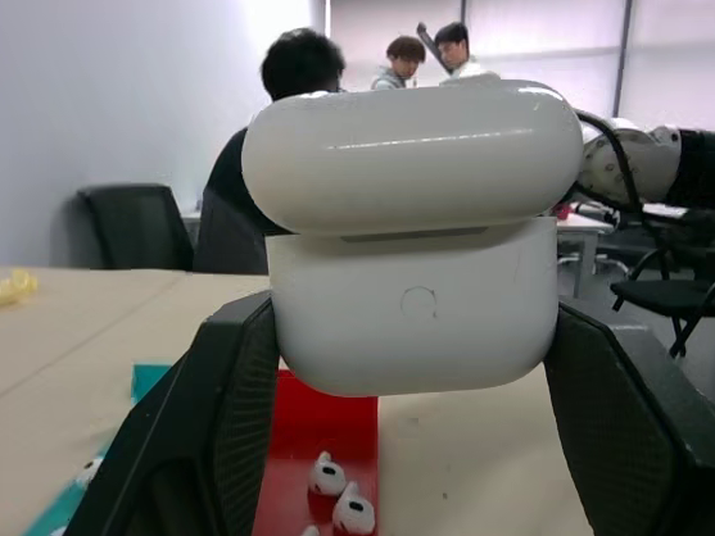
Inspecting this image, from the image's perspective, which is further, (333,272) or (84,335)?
(84,335)

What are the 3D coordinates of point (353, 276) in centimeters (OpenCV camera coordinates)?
(-0.1, 0.1, 8.5)

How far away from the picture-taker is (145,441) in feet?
0.206

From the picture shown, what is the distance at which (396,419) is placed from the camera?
1.163ft

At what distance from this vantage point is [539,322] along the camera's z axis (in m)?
0.084

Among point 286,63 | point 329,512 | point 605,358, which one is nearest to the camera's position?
point 605,358

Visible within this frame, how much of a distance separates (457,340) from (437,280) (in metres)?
0.011

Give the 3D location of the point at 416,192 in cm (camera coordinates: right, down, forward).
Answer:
(0.9, -1.1, 7.5)

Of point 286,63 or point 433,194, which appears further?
point 286,63

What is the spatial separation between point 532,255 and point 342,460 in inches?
9.43

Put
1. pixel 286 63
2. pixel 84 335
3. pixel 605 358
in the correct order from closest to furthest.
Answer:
pixel 605 358 < pixel 84 335 < pixel 286 63

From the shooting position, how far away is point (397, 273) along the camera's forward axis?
0.275 ft

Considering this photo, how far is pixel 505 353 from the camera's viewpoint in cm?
8.4

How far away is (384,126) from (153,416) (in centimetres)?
5.1

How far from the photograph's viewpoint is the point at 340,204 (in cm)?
7.6

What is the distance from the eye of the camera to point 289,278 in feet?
0.290

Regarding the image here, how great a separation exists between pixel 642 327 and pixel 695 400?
0.054 feet

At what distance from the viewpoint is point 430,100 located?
0.252ft

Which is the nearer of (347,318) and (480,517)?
(347,318)

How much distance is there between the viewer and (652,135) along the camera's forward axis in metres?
0.341

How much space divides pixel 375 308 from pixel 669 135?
13.62 inches

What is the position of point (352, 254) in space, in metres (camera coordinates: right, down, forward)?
(-0.001, -0.002, 0.085)

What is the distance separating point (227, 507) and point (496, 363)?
0.155 feet
